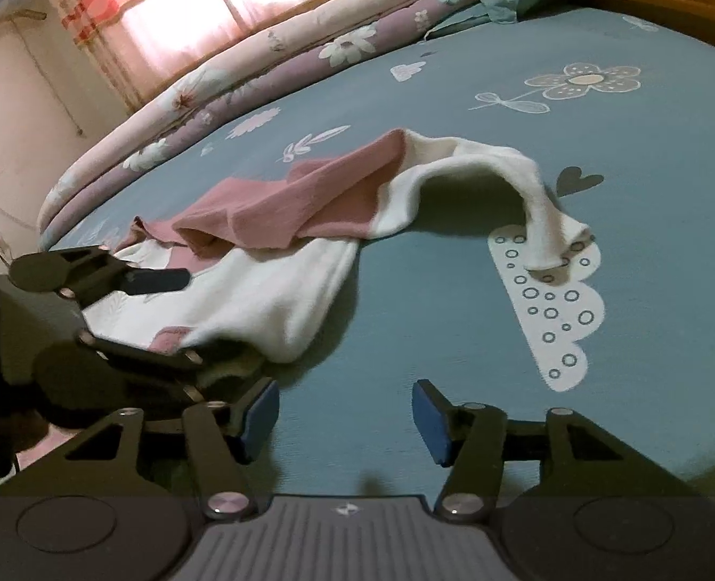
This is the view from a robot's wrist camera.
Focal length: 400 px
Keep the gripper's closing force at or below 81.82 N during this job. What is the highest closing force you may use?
81.82 N
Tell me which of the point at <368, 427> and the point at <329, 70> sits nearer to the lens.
point at <368, 427>
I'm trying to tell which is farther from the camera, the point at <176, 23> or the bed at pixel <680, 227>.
point at <176, 23>
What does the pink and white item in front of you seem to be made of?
Soft fabric
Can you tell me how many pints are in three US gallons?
There are 24 US pints in three US gallons.
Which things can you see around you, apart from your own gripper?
I can see a bed with a patterned sheet, a pink and white cloth, rolled floral bedding and a curtained window.
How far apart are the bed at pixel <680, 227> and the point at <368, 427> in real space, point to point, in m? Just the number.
0.237
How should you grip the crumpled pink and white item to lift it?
Pinch a raised fold gently
